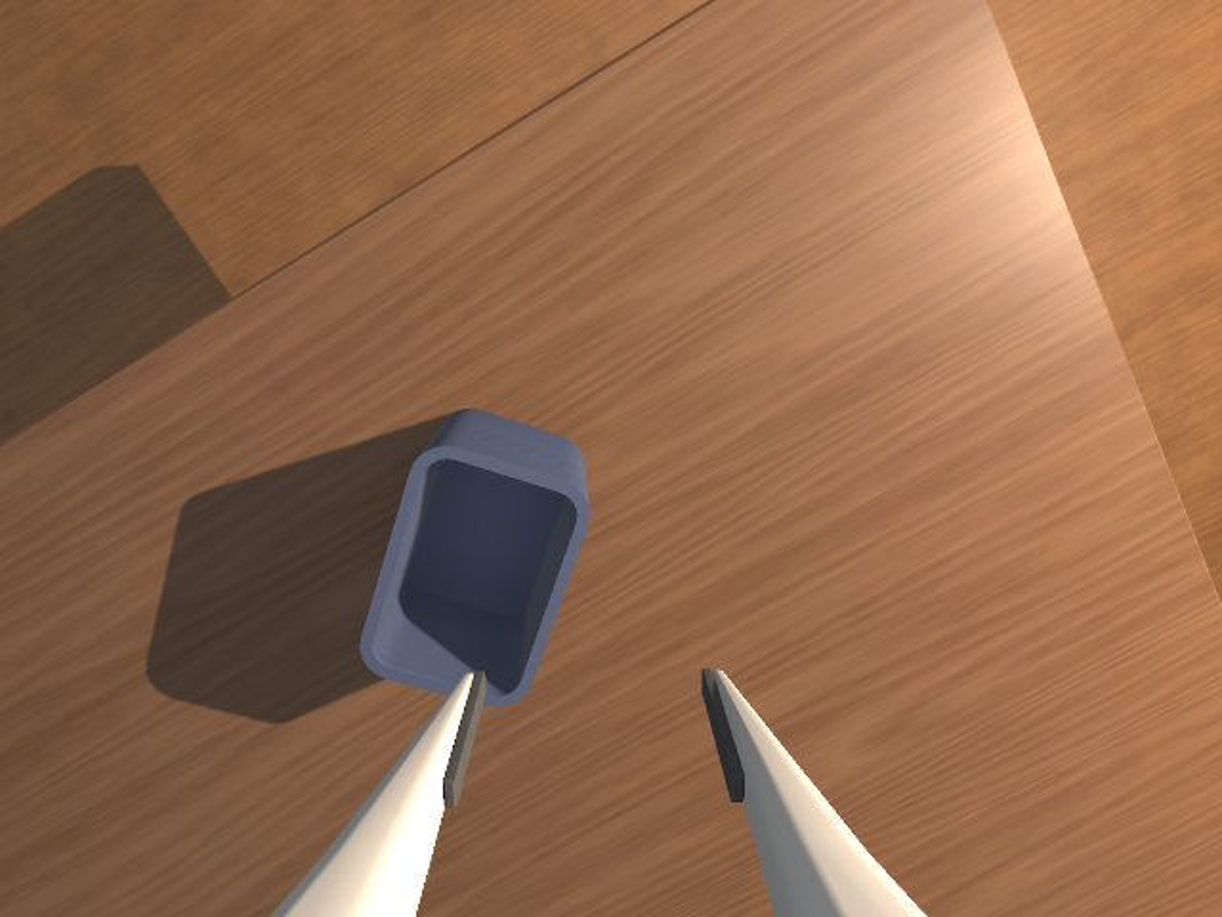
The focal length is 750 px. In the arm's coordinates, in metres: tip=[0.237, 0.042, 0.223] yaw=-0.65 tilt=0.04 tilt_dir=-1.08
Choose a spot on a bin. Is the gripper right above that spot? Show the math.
Bin: at (478, 556)
Going straight down, the gripper lands at: (574, 437)
Gap right in the image ≈ -0.053 m
Gap up in the image ≈ -0.066 m
Image right, in the arm's axes = (cos(yaw), sin(yaw)) = (cos(-0.65), sin(-0.65)) = (0.796, -0.605)
Image up, in the arm's axes = (-sin(yaw), cos(yaw)) = (0.605, 0.796)
Move = gap right · image right + gap up · image up = -0.053 · (0.796, -0.605) + (-0.066) · (0.605, 0.796) = (-0.082, -0.020) m
New position = tip + move = (0.237, 0.042) + (-0.082, -0.020) = (0.155, 0.022) m
Length of the move = √((-0.082)² + (-0.020)²) = 0.084 m
Lined up (within 0.02 m)? 0.084 ≥ 0.02, so no
